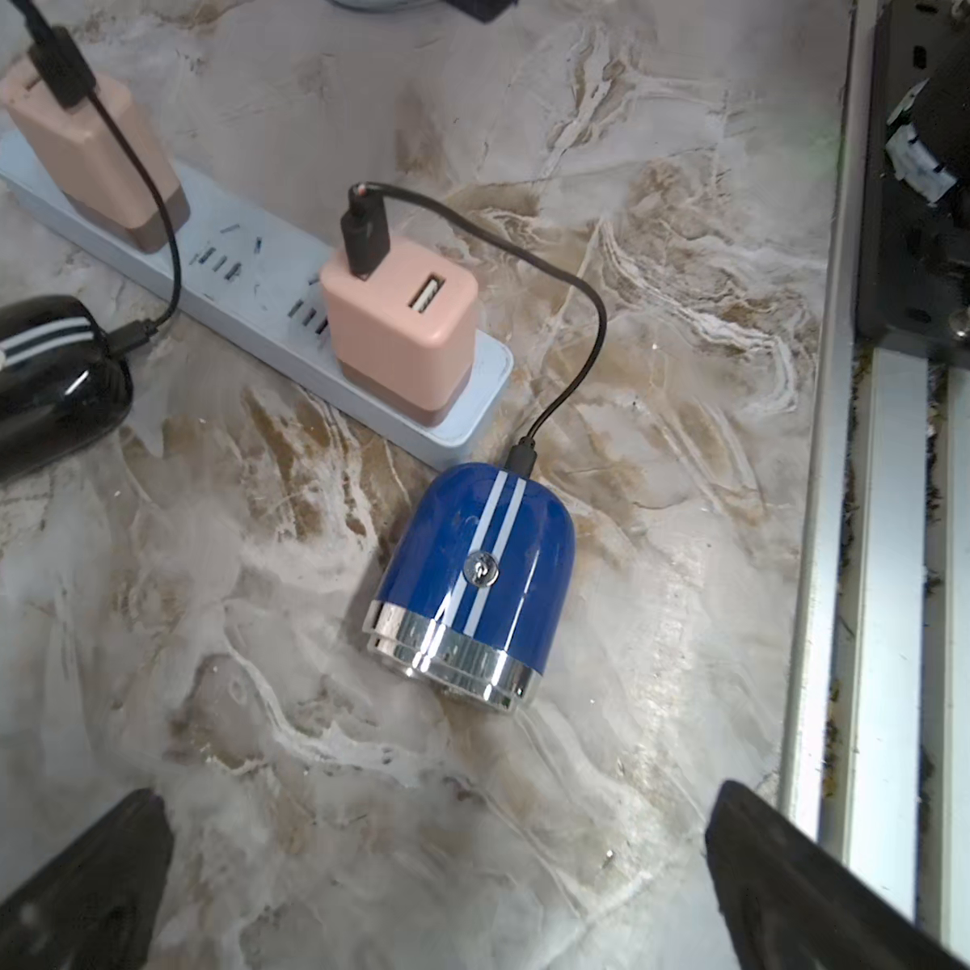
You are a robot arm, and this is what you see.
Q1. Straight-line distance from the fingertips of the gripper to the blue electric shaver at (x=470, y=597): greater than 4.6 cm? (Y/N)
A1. Y.

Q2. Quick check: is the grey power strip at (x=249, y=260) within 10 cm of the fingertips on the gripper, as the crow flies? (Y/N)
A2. N.

